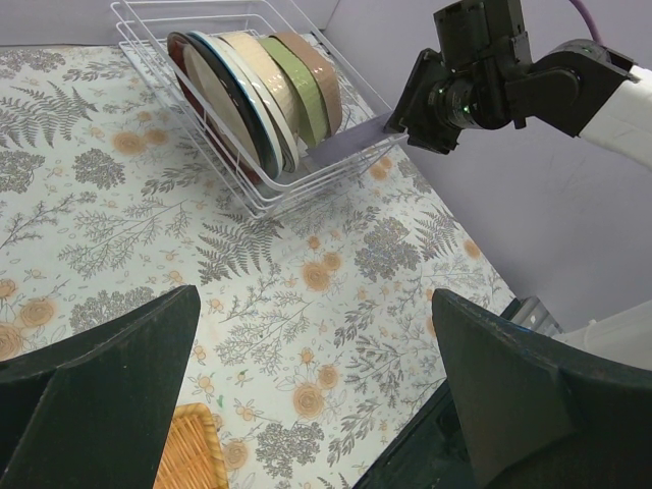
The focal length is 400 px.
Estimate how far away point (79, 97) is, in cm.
53.7
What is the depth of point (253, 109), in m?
0.429
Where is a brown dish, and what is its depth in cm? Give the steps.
Pixel: (322, 71)
Endpoints: (290, 33), (341, 120)
Span in the image = √((341 - 290)² + (120 - 33)²) = 101 px
Physical span ≈ 12.8 cm
Depth = focal length × physical span / span in the image = 400 × 12.8 / 101 = 50.7 cm
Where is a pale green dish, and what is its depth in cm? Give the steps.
Pixel: (313, 119)
Endpoints: (278, 39), (321, 139)
Span in the image = √((321 - 278)² + (139 - 39)²) = 109 px
Physical span ≈ 13.5 cm
Depth = focal length × physical span / span in the image = 400 × 13.5 / 109 = 49.5 cm
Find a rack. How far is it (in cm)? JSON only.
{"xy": [216, 15], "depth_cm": 70.6}
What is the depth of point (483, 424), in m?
0.104
